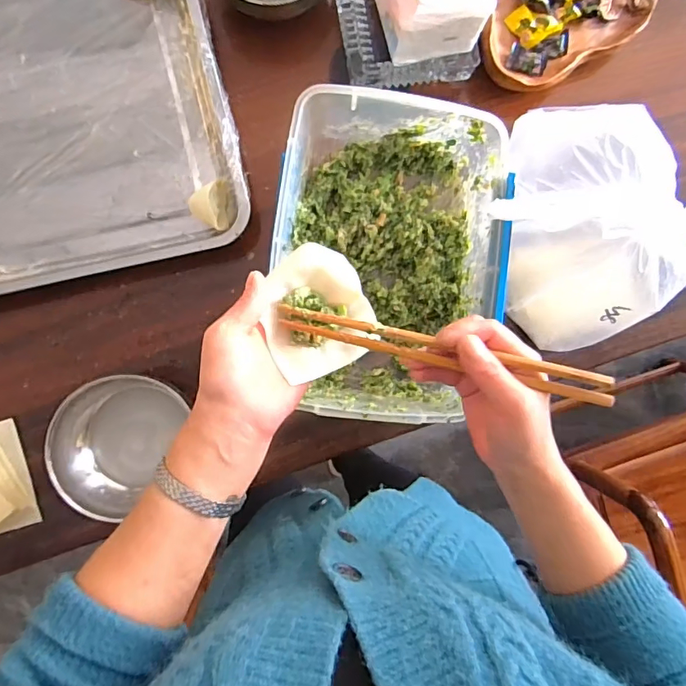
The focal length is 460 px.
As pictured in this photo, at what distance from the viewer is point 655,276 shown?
1.372 feet

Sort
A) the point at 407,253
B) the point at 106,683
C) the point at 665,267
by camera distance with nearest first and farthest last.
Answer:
1. the point at 106,683
2. the point at 665,267
3. the point at 407,253

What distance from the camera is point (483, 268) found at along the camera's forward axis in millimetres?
450

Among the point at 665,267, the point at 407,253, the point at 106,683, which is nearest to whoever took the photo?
the point at 106,683

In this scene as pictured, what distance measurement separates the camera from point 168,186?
51.9 cm

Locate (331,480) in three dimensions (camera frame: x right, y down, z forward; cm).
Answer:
(-2.4, 35.9, 126.1)

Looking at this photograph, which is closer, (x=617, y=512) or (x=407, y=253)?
(x=407, y=253)

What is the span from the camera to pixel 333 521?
1.315ft

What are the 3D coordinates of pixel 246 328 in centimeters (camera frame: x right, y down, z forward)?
(-6.5, -1.1, 32.6)

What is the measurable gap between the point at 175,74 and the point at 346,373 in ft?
1.27

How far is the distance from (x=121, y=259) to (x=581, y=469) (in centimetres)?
80.1

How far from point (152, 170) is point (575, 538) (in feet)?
1.75

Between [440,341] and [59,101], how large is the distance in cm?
50.1

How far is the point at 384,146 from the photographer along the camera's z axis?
0.49 metres

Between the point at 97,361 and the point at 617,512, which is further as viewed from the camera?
the point at 617,512

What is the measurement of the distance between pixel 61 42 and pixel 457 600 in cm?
65.0

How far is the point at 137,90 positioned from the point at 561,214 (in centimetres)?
47.5

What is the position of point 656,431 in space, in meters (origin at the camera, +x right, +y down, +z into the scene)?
(0.633, 0.175, 0.889)

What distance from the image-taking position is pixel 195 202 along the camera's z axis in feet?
1.65

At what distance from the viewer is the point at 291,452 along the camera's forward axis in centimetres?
53.9

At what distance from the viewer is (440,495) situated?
55.0 centimetres

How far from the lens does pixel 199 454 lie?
12.20 inches

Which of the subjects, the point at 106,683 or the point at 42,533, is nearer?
the point at 106,683
